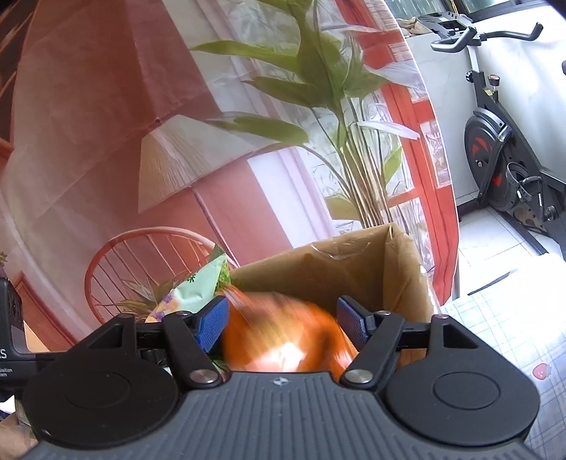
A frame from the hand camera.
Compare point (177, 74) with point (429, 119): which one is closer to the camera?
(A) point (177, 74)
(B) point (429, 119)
(A) point (177, 74)
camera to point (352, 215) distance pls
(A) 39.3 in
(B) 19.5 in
(B) 19.5 in
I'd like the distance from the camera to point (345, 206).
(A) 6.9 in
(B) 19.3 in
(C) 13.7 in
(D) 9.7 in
(B) 19.3 in
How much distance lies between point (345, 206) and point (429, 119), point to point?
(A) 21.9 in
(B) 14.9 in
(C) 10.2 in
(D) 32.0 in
(C) 10.2 in
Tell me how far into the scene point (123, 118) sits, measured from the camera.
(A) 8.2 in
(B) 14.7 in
(B) 14.7 in
